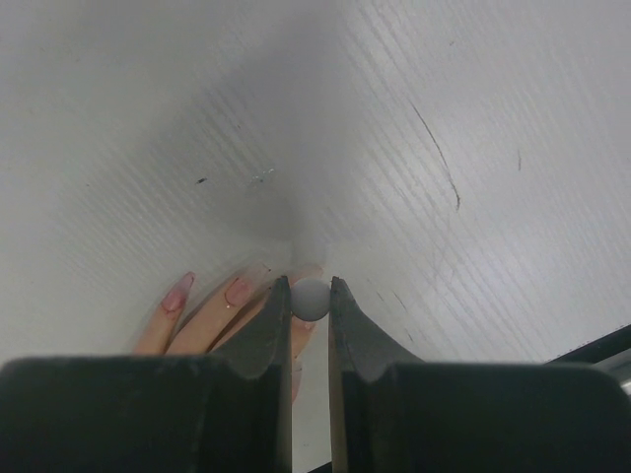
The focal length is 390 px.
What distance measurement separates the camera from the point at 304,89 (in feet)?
0.465

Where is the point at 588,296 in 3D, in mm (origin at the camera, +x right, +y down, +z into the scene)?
(130, 26, 182)

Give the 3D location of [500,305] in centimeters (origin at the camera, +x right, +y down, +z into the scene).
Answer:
(8.9, 3.1, 18.5)

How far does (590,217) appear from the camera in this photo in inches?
6.45

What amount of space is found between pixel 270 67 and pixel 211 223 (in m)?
0.068

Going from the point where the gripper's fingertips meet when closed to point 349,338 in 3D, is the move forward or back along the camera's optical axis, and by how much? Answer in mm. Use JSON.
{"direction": "back", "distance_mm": 62}

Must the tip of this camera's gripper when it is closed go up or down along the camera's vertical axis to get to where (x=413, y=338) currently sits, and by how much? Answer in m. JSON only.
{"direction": "down", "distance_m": 0.031}

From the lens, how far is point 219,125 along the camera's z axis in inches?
5.81

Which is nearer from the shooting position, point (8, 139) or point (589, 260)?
point (8, 139)

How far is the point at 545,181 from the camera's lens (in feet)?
0.515

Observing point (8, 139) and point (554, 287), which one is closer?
point (8, 139)

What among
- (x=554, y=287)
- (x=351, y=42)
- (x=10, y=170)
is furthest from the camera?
(x=554, y=287)

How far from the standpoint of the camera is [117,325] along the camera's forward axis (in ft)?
0.627

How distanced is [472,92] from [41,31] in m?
0.156

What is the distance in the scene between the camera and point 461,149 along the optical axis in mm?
151

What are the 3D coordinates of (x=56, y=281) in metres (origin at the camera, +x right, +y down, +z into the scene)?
(-0.123, 0.019, 0.180)

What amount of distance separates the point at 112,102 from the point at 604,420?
16.6 centimetres

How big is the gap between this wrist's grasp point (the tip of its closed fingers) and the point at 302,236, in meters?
0.028

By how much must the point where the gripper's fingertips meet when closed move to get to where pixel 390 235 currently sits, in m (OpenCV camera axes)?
(0.034, -0.020, 0.019)

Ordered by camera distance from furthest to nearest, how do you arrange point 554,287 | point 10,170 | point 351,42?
point 554,287 → point 10,170 → point 351,42

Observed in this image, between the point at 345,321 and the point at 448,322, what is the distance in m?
0.110

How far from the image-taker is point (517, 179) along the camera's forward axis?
157mm

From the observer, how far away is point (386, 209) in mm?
163

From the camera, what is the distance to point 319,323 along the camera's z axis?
18.9 centimetres

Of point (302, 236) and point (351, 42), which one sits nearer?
point (351, 42)

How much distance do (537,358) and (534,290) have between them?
45 millimetres
